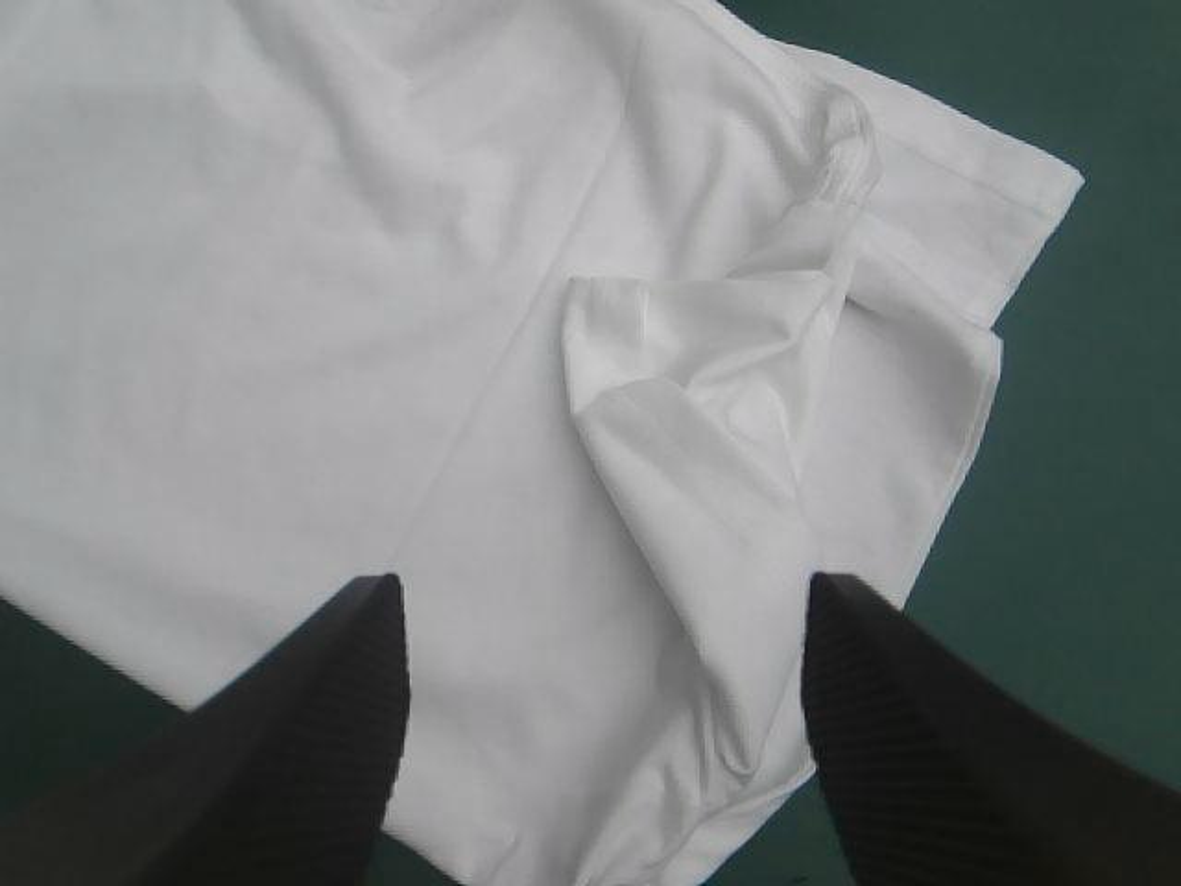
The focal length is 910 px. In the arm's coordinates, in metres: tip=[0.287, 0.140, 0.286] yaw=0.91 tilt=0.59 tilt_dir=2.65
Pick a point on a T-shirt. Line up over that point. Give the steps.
T-shirt: pixel (576, 314)
Where the gripper would land: (654, 620)
Gap right in the picture: about -0.028 m
Gap up in the picture: about 0.108 m
Picture right, in the arm's axes = (cos(yaw), sin(yaw)) = (cos(0.91), sin(0.91)) = (0.614, 0.790)
Picture up, in the arm's axes = (-sin(yaw), cos(yaw)) = (-0.790, 0.614)
Move = gap right * picture right + gap up * picture up = -0.028 * (0.614, 0.790) + 0.108 * (-0.790, 0.614) = (-0.103, 0.044) m
New position = tip + move = (0.287, 0.140) + (-0.103, 0.044) = (0.184, 0.184) m
Length of the move = sqrt((-0.103)^2 + 0.044^2) = 0.112 m
Lined up before the move (within 0.02 m)? 0.112 >= 0.02, so no
